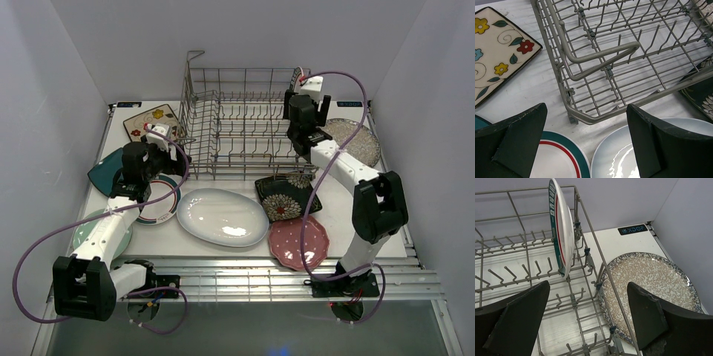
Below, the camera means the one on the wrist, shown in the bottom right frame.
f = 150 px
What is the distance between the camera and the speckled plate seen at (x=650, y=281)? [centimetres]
That's 42.1 centimetres.

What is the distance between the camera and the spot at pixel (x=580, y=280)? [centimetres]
That's 40.4 centimetres.

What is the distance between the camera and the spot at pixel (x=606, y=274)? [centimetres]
That's 40.2 centimetres.

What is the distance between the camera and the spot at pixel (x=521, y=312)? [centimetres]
That's 9.2 centimetres.

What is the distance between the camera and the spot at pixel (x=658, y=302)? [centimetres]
That's 9.1 centimetres.

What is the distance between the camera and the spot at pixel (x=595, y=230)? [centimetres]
That's 50.0 centimetres.

